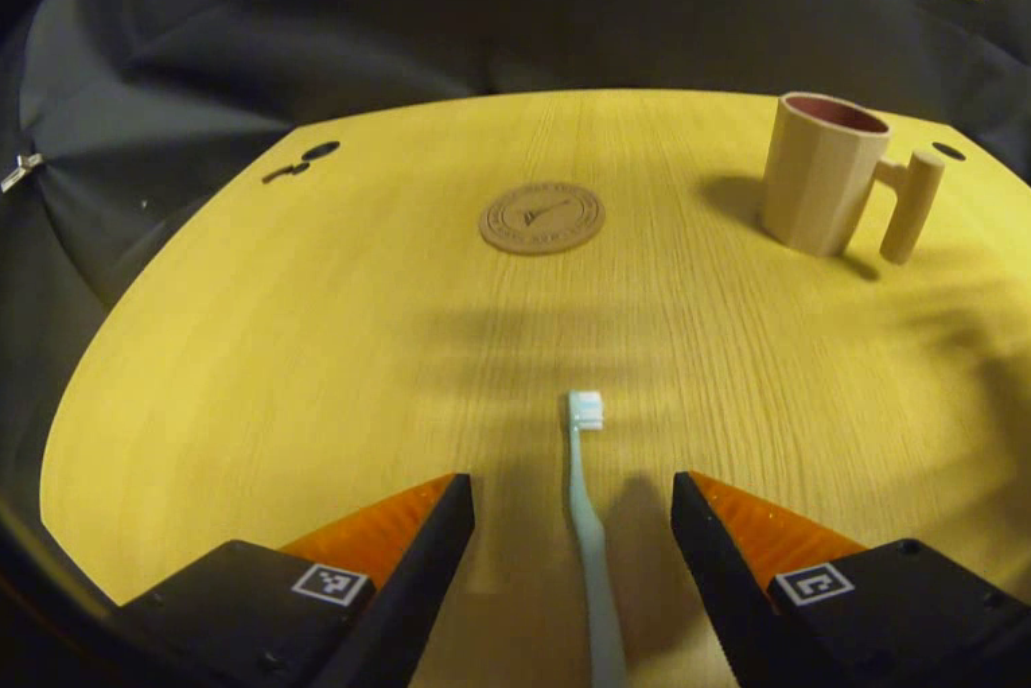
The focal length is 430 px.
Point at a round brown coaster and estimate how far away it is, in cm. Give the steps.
Position in the image: (544, 220)
Edges: (479, 218), (605, 218)
Size in the image = 605 − 479 = 126 px
Actual size ≈ 9.6 cm
Distance = focal length × actual size / size in the image = 430 × 9.6 / 126 = 32.8 cm
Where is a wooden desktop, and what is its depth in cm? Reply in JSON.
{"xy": [360, 335], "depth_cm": 23.6}
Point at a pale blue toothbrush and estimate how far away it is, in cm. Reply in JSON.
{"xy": [590, 551], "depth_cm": 14.3}
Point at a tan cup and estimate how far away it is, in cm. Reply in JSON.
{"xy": [824, 174], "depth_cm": 22.7}
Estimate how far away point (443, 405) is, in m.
0.202
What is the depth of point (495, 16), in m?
0.418
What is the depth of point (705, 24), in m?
0.423
